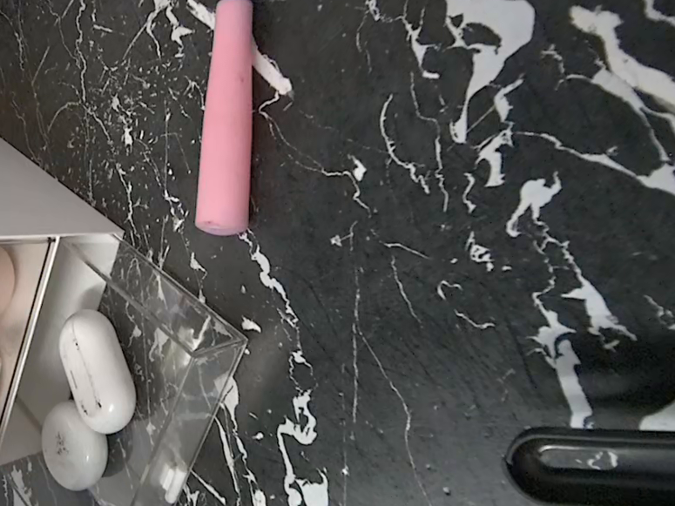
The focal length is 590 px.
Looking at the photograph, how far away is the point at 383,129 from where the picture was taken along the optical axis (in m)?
0.26

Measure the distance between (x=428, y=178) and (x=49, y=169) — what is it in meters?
0.24

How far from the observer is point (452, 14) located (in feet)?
0.81

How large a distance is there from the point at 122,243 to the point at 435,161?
0.18 meters

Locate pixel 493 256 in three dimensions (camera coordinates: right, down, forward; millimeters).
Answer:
(53, 1, 247)

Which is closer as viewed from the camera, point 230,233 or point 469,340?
point 469,340

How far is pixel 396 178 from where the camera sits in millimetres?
259

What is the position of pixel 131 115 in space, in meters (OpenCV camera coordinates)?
(-0.118, -0.075, 0.320)

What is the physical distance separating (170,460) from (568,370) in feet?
0.65

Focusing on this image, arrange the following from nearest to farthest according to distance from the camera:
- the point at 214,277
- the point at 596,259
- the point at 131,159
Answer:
the point at 596,259 < the point at 214,277 < the point at 131,159

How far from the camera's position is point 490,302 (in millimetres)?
248

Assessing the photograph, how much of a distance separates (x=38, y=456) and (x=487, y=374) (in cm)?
30.3

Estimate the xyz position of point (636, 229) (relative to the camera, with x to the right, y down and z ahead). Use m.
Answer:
(0.091, -0.008, 0.230)

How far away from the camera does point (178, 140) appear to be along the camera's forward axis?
30.6 centimetres

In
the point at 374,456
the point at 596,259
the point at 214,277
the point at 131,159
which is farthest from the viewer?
the point at 131,159

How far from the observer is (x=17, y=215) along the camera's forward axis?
0.917 feet

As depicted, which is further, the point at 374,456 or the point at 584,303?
the point at 374,456

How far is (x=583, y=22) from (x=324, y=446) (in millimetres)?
184

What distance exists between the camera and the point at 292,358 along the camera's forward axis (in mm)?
284

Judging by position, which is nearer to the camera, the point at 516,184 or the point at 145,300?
the point at 516,184

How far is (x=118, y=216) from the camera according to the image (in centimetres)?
32.8

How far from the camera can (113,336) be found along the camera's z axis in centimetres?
31.7

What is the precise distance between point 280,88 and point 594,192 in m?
0.13
